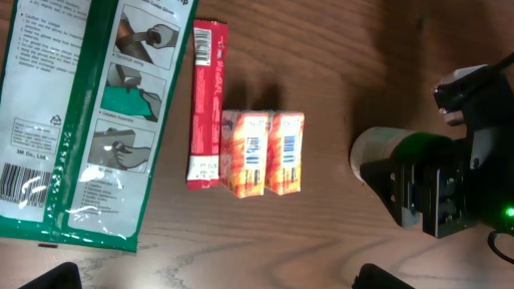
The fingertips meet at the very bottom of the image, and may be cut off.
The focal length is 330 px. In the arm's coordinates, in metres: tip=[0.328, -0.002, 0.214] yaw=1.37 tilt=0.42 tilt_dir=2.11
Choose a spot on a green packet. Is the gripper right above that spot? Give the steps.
Green packet: pixel (93, 64)
Where the gripper would land: (140, 164)
Offset right in the image ≈ -0.035 m
Offset up in the image ≈ 0.084 m
Image right, in the arm's axes = (cos(yaw), sin(yaw)) = (cos(1.37), sin(1.37)) = (0.199, 0.980)
Image up, in the arm's axes = (-sin(yaw), cos(yaw)) = (-0.980, 0.199)
Move = offset right · image right + offset up · image up = -0.035 · (0.199, 0.980) + 0.084 · (-0.980, 0.199) = (-0.089, -0.018) m
Target = tip + move = (0.328, -0.002) + (-0.089, -0.018) = (0.239, -0.020) m
Length of the move = √((-0.089)² + (-0.018)²) = 0.091 m
Lined up (within 0.02 m)? 0.091 ≥ 0.02, so no
